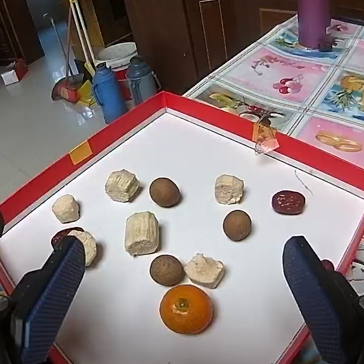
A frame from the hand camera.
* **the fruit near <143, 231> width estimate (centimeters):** 2.6
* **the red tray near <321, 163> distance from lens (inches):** 10.3
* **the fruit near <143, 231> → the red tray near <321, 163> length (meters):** 0.164
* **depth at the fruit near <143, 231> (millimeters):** 220
